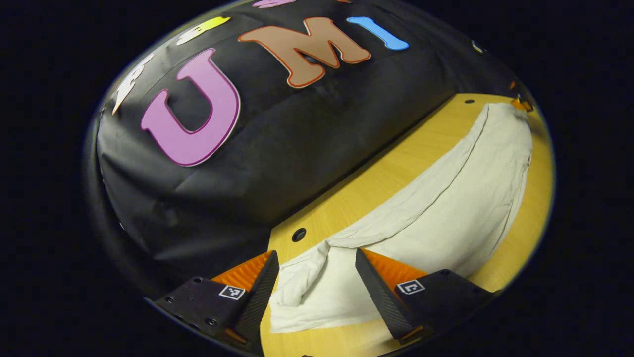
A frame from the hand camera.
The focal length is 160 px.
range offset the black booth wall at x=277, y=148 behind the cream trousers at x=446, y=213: 19.0cm
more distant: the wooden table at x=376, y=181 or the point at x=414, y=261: The wooden table at x=376, y=181
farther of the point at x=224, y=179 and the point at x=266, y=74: The point at x=224, y=179
